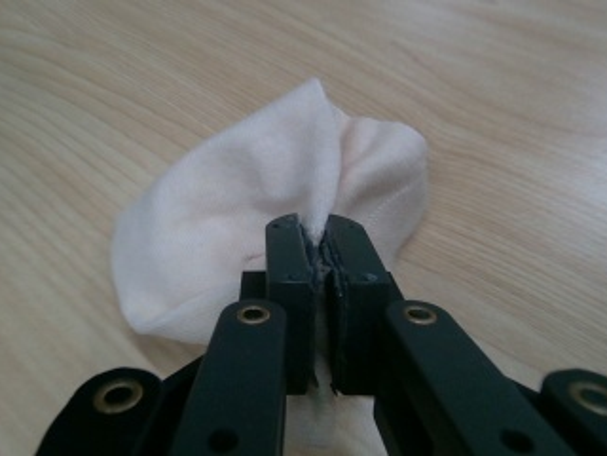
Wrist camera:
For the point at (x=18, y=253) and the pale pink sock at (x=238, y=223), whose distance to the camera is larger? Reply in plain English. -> From the camera's viewpoint, the farther of the point at (x=18, y=253) and the pale pink sock at (x=238, y=223) is the point at (x=18, y=253).
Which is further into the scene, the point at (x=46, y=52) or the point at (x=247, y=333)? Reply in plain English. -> Of the point at (x=46, y=52) and the point at (x=247, y=333), the camera is farther from the point at (x=46, y=52).
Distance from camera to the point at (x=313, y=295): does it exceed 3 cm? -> Yes.
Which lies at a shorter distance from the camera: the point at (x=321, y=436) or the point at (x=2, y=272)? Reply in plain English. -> Comparing the point at (x=321, y=436) with the point at (x=2, y=272), the nearer to the camera is the point at (x=321, y=436).
